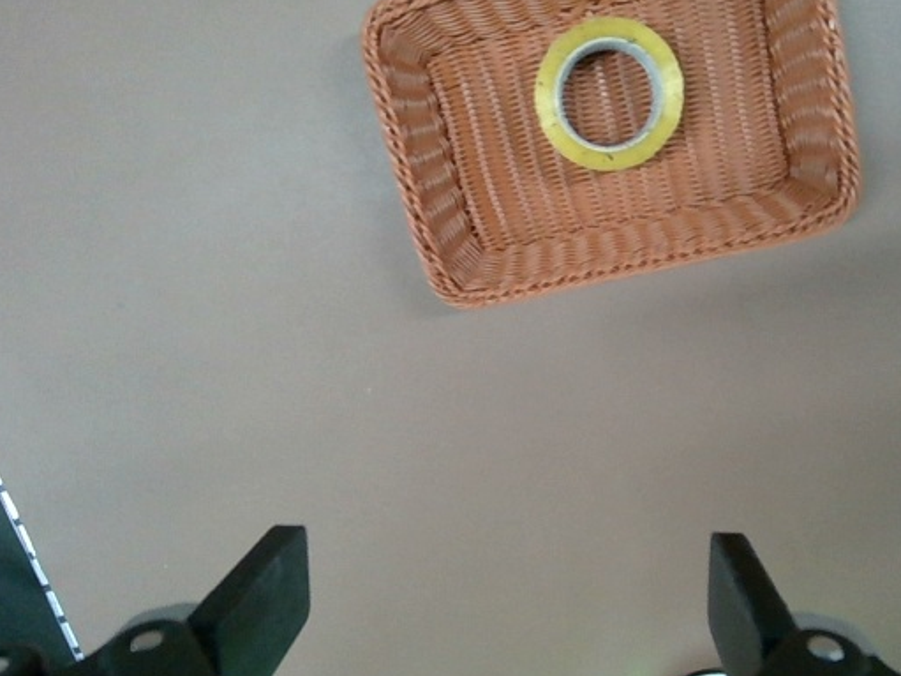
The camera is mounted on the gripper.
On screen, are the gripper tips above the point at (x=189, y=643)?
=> yes
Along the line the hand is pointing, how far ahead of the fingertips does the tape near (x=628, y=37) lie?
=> 36.1 cm
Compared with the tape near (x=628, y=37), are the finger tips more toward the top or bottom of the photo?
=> bottom
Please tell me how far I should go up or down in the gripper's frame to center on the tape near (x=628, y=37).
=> up by 23.3 cm
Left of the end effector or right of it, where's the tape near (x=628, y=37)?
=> right
